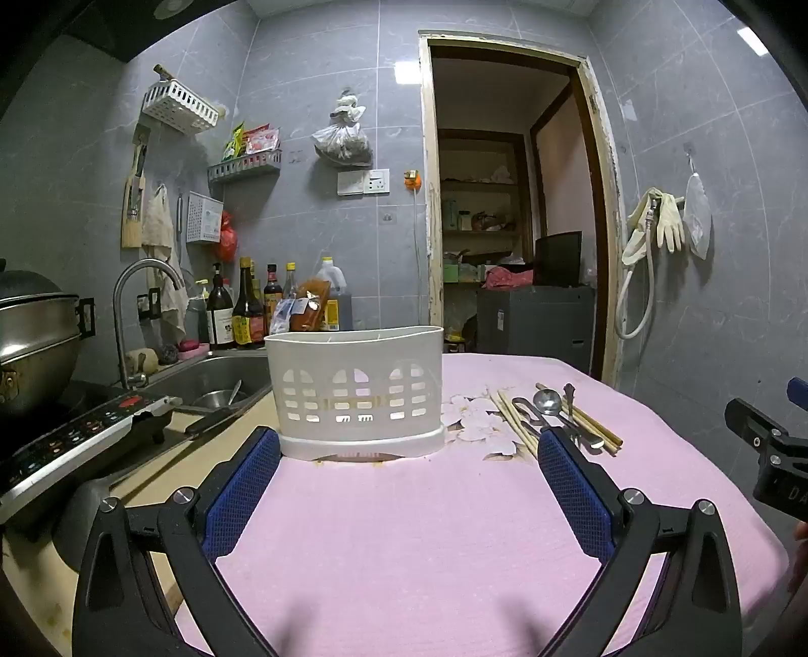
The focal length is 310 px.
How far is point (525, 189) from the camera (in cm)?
201.9
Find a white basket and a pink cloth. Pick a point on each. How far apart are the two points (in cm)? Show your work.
White basket: at (352, 393), depth ≈ 29.7 cm
Pink cloth: at (447, 553), depth ≈ 17.6 cm
Offset across the image ≈ 12.4 cm
Depth offset = 29.7 − 17.6 = 12.1 cm
Straight-line distance = √(offset across the image² + depth offset²) = √(12.4² + 12.1²) = 17.3 cm
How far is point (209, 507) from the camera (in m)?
0.06
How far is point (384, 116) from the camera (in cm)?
87.4
